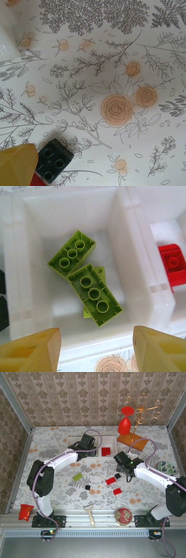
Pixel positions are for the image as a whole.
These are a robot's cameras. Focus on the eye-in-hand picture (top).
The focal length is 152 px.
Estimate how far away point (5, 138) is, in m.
0.174
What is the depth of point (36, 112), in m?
0.180
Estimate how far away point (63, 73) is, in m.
0.188
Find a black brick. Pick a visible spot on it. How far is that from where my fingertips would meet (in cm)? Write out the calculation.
Where the fingertips would meet: at (112, 150), depth ≈ 9.3 cm
Black brick: at (53, 159), depth ≈ 15.5 cm
Ahead = object depth - fingertip depth = 15.5 - 9.3 = 6.2 cm
Right of the fingertips ≈ -6.0 cm
Down from the fingertips ≈ 3.3 cm
Distance = sqrt(ahead^2 + right^2 + down^2) = sqrt(6.2^2 + (-6.0)^2 + 3.3^2) = 9.2 cm
